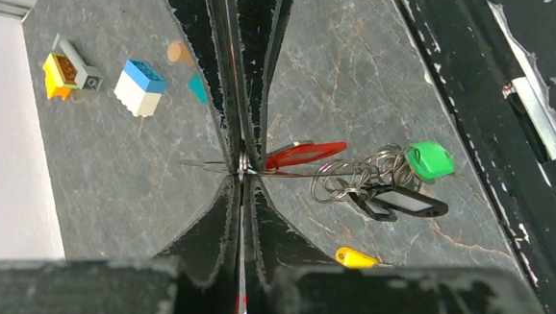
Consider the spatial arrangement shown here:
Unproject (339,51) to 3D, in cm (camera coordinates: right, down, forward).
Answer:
(6.3, -11.0, 43.0)

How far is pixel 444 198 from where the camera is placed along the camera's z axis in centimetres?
38.1

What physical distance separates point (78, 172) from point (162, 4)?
341mm

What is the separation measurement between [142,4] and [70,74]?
0.685 ft

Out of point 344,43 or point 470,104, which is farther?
point 344,43

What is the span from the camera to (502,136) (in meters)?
0.353

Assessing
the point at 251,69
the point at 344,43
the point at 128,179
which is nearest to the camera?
the point at 251,69

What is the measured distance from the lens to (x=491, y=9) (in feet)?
1.148

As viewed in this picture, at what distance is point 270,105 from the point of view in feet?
1.579

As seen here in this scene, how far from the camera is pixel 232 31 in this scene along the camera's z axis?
11.2cm

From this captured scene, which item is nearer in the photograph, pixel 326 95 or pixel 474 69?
pixel 474 69

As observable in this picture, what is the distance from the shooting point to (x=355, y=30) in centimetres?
42.0

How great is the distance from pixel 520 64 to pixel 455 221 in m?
0.141

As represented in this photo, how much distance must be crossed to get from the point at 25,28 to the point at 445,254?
2.948ft

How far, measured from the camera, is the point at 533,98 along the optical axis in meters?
0.339

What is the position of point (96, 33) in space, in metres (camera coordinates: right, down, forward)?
(-0.311, -0.212, 0.678)

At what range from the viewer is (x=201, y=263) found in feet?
0.237
